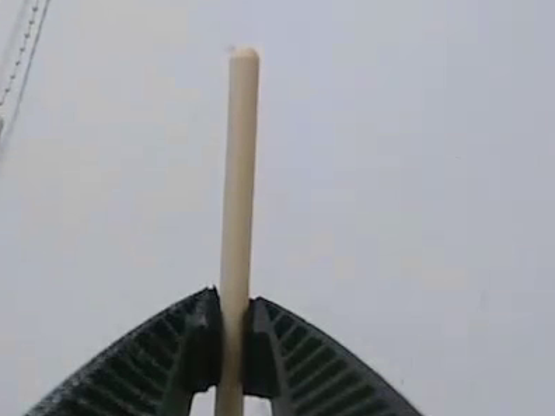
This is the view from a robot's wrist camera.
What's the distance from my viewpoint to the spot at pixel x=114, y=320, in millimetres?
Approximately 440 mm
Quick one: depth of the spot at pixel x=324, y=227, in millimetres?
Approximately 390 mm
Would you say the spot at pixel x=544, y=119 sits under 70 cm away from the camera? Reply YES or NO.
YES
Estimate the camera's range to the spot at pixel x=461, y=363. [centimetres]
Approximately 35.1 cm
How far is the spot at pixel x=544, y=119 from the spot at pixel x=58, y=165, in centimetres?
Approximately 33.8 cm
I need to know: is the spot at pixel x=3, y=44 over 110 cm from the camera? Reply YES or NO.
NO
